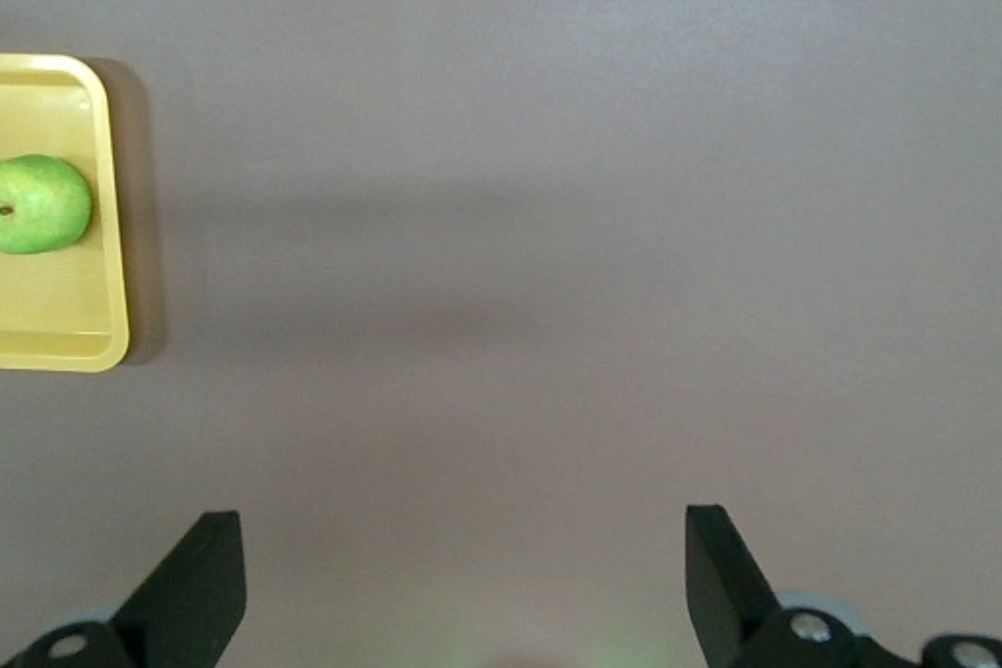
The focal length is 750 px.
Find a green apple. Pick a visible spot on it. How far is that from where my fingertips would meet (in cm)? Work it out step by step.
Where the fingertips would meet: pixel (465, 521), depth ≈ 16.4 cm
Green apple: pixel (30, 200), depth ≈ 56.4 cm
Forward = object depth − fingertip depth = 56.4 − 16.4 = 40.0 cm
Right of the fingertips ≈ -35.6 cm
Down from the fingertips ≈ -9.5 cm
Straight-line distance = √(forward² + right² + down²) = √(40.0² + (-35.6)² + (-9.5)²) = 54.4 cm
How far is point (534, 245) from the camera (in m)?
0.62
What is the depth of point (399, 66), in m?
0.59
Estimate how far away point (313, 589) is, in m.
0.70
